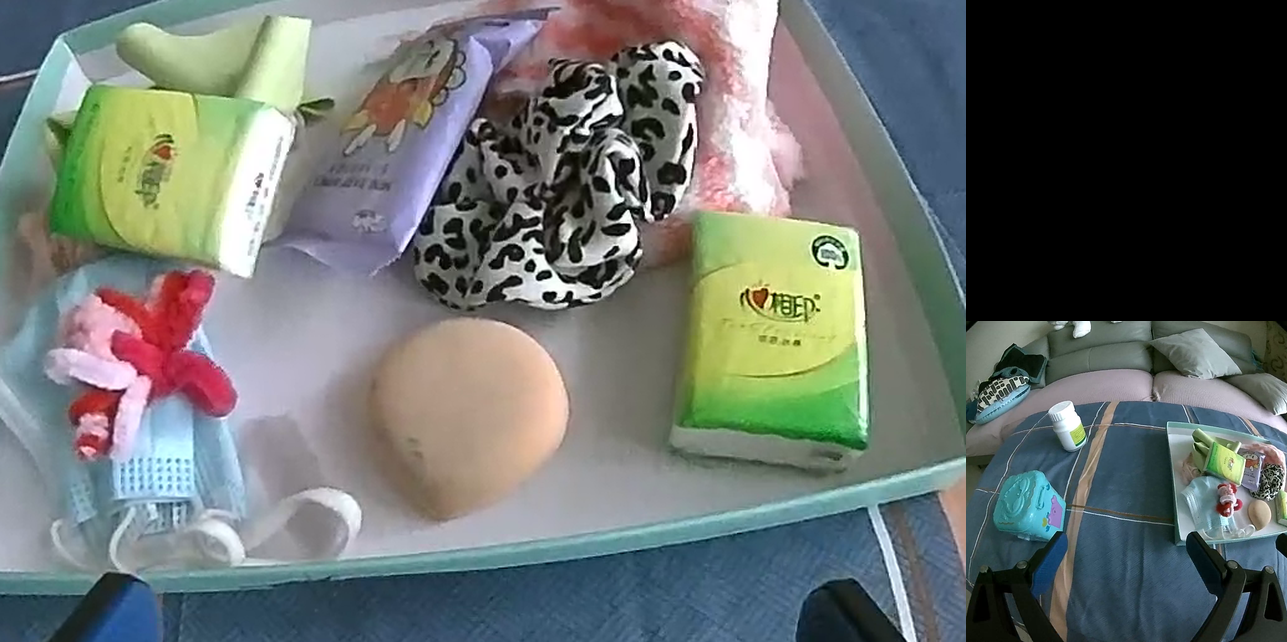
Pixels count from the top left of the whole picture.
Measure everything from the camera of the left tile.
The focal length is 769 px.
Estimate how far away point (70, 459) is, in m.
0.192
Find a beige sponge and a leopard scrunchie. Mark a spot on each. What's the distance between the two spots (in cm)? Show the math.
Beige sponge: at (468, 417), depth ≈ 18.2 cm
Leopard scrunchie: at (559, 196), depth ≈ 19.3 cm
Difference across the image ≈ 6.0 cm
Depth difference = 19.3 − 18.2 = 1.1 cm
Straight-line distance = √(difference across the image² + depth difference²) = √(6.0² + 1.1²) = 6.1 cm
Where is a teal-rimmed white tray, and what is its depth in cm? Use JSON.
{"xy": [625, 403], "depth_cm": 19.4}
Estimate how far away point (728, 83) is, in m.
0.187
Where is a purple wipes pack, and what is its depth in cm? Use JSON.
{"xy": [403, 140], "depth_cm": 20.3}
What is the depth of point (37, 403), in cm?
19.6
